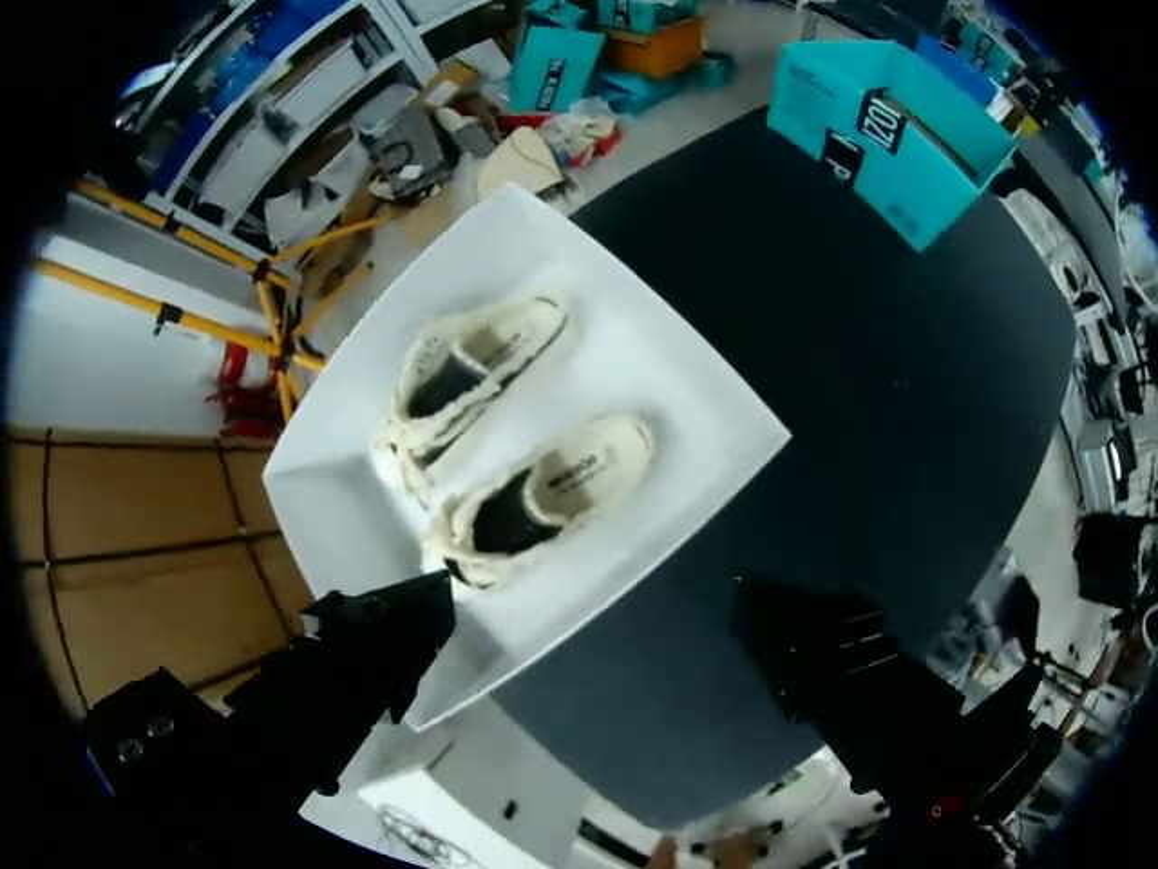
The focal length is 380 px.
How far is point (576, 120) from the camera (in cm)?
109.1
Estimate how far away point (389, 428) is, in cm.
33.7
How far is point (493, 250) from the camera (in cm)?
31.6
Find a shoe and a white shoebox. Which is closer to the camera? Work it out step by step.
Shoe: pixel (489, 533), depth ≈ 31.5 cm
White shoebox: pixel (351, 524), depth ≈ 37.7 cm
Comparison: 31.5 < 37.7
Closer to the camera: shoe
